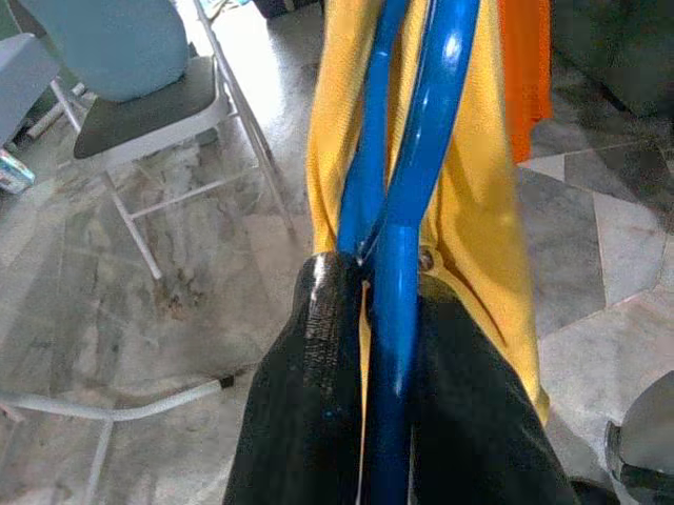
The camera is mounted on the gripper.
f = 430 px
Looking at this photo, what's the depth of the point at (170,275)?
=> About 47.4 inches
Compute the depth of the point at (311,186) in camera coordinates.
=> About 5.3 inches
Can you tell me which is farther away, the point at (252,218) or the point at (339,283)?
=> The point at (252,218)
how far apart the point at (331,294) and the point at (170,275)
=> About 48.4 inches
